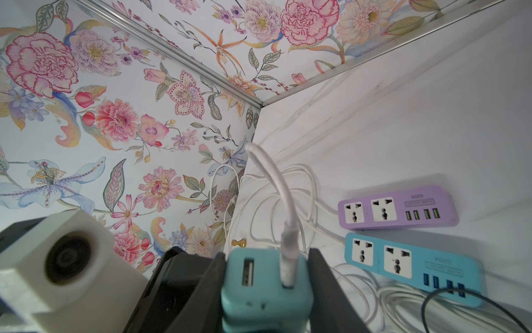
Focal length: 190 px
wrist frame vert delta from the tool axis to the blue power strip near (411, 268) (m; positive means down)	0.149
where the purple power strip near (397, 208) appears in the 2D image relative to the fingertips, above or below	above
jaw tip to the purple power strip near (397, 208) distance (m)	0.287
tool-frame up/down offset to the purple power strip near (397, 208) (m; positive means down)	0.103
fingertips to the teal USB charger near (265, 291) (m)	0.020
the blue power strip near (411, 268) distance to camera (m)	0.254
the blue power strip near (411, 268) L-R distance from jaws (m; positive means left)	-0.206
